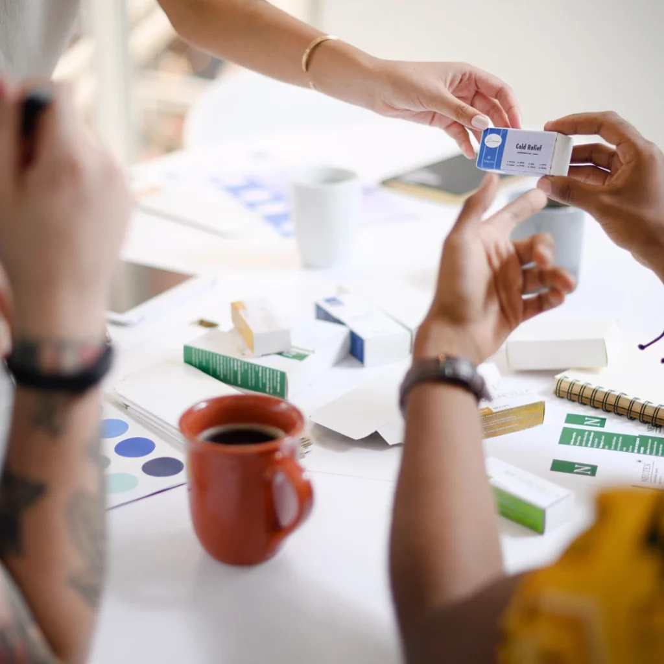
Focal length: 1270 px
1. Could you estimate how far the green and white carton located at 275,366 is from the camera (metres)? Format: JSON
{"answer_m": 1.033}
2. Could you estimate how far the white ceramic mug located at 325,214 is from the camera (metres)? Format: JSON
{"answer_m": 1.269}
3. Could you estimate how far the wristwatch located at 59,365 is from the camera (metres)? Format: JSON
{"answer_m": 0.746}
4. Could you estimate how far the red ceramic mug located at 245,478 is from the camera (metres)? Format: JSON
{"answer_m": 0.825}
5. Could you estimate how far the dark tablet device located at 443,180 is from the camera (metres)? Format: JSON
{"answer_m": 1.521}
